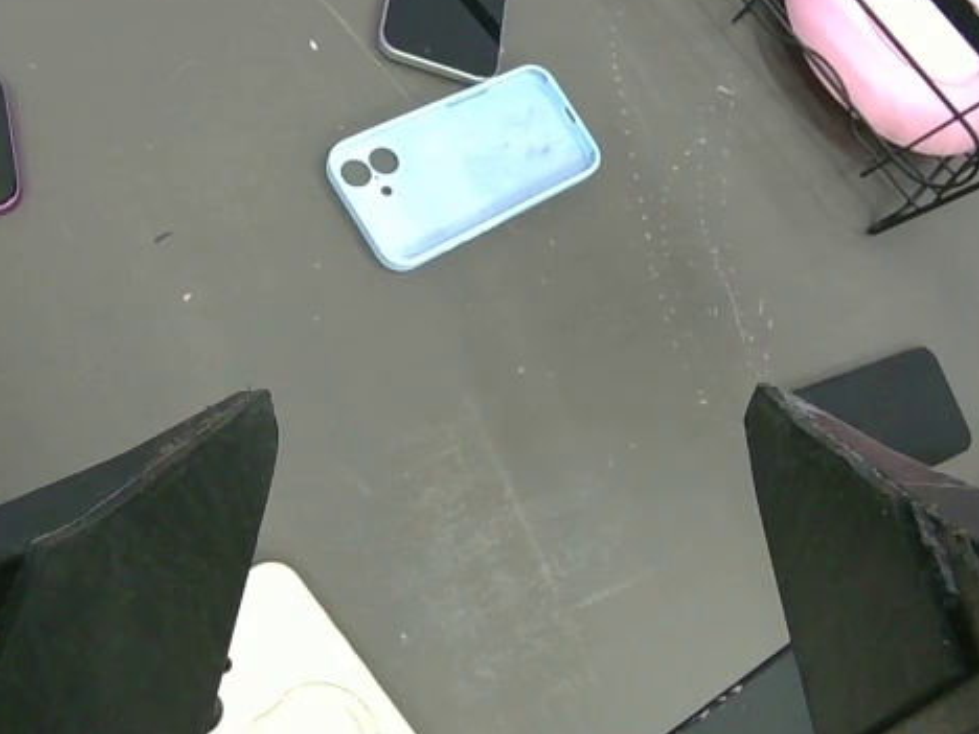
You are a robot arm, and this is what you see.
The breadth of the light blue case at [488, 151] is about 79 millimeters.
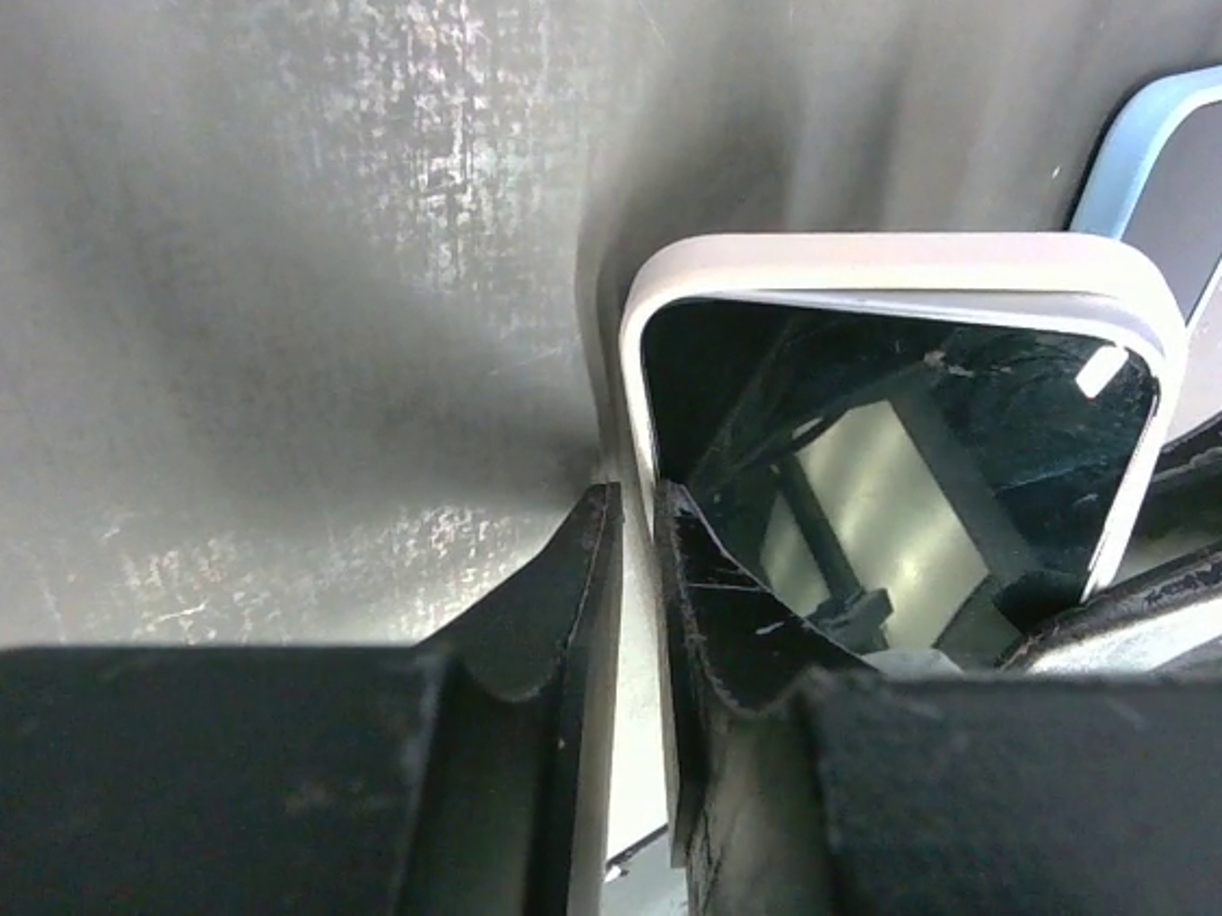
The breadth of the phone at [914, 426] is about 74 millimeters.
